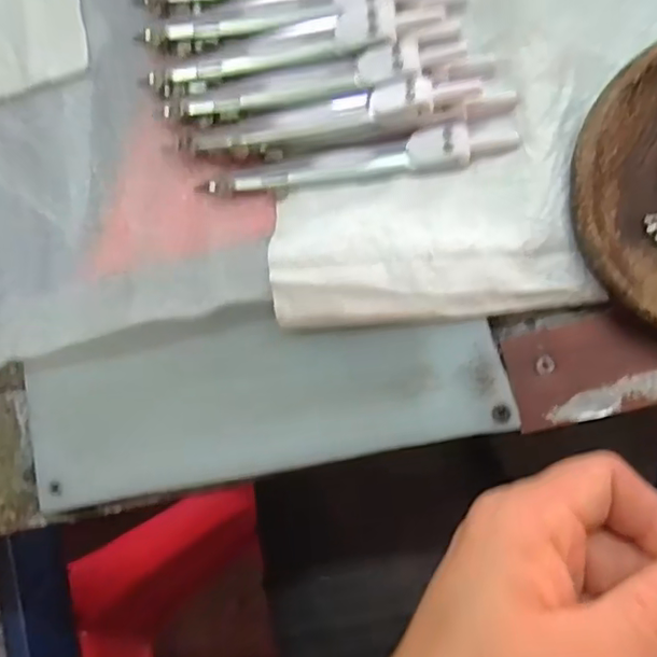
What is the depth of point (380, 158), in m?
0.25
